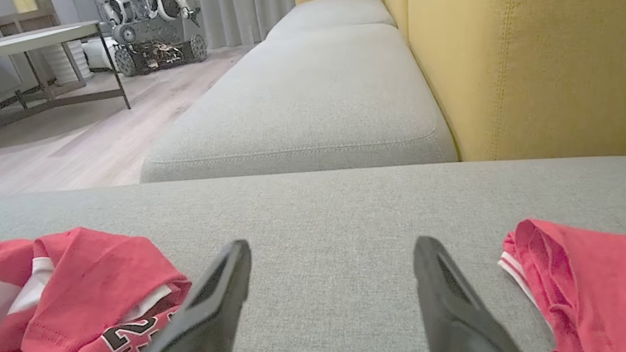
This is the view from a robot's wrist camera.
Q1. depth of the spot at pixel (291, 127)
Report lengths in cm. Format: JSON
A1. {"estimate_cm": 71.8}

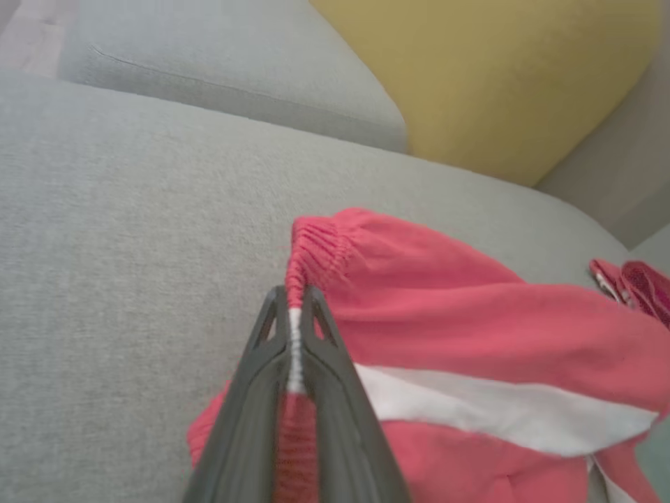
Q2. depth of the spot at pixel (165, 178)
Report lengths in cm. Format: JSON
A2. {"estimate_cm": 21.7}

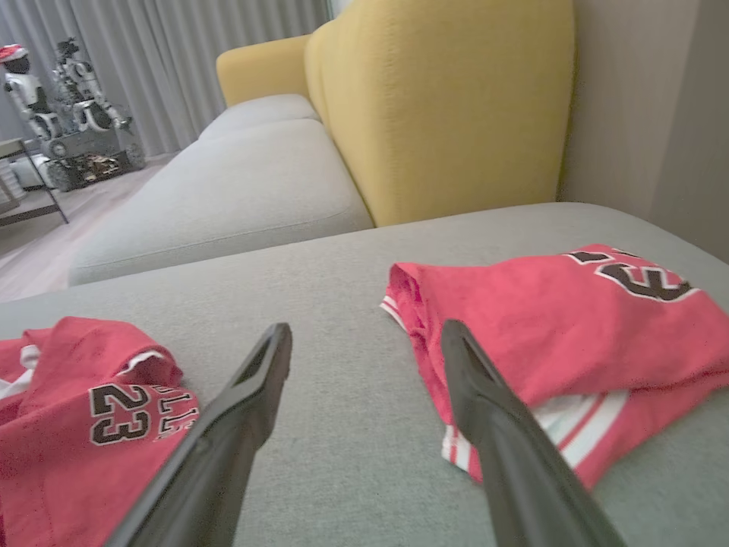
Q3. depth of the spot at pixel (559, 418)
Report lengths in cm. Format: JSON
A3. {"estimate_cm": 19.6}

